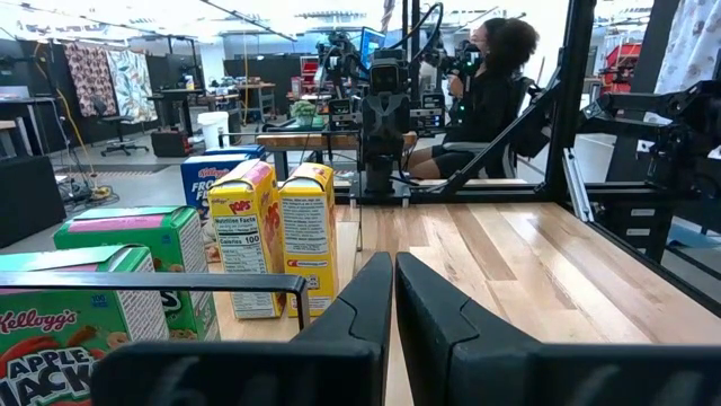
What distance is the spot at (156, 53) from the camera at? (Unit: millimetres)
About 4588 millimetres
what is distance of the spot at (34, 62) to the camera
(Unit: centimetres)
About 331.0 centimetres
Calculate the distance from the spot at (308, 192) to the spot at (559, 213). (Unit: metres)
About 0.587 metres
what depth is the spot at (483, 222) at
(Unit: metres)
About 0.673 metres
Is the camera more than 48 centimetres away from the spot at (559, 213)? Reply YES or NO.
YES
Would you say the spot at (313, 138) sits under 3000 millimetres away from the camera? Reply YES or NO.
YES
